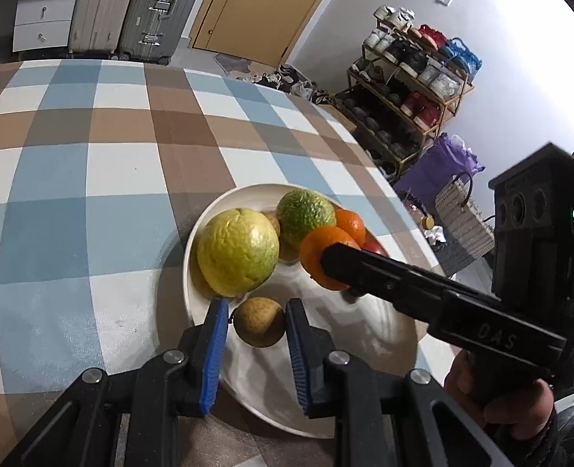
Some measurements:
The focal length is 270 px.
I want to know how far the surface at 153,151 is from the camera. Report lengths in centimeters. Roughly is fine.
21 centimeters or so.

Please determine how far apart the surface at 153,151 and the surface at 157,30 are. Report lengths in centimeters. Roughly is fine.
Looks like 144 centimeters.

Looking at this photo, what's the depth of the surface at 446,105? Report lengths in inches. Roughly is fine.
I'd say 45 inches.

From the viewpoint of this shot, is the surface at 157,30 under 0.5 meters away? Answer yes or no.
no

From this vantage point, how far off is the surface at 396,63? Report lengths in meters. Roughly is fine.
I'd say 1.21 meters.

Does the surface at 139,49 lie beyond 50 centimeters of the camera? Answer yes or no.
yes

